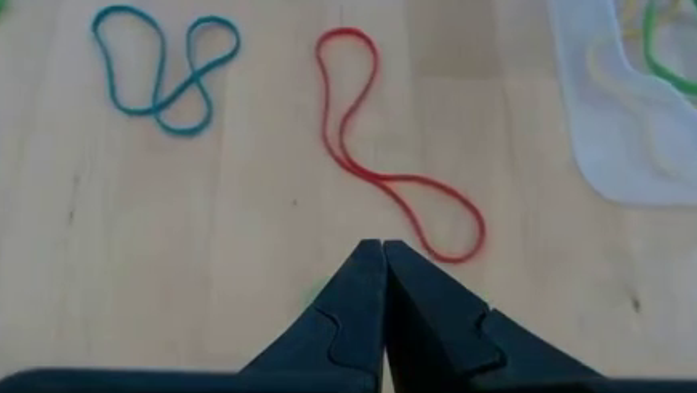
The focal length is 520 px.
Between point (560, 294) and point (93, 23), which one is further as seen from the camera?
point (93, 23)

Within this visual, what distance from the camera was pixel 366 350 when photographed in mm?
63

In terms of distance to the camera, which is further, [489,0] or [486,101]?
[489,0]

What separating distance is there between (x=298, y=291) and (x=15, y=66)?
18.4 centimetres

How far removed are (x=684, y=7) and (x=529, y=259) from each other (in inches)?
7.00

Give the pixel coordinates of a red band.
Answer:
[378, 177]

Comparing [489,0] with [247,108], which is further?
[489,0]

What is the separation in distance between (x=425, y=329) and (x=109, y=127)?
0.717ft

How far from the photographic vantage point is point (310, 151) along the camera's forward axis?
246mm

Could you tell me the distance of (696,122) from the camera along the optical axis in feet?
0.877

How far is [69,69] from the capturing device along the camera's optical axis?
25.1 centimetres

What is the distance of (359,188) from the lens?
0.794 ft

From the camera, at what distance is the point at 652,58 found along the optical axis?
0.278 metres

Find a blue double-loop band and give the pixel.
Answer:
(177, 92)

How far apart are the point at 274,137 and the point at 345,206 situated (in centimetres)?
4.8

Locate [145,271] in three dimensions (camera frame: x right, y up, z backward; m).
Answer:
(-0.089, -0.033, -0.222)

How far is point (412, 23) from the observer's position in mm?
276

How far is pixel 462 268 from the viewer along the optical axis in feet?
0.765

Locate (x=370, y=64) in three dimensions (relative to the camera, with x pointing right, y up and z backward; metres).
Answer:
(0.011, 0.068, -0.265)
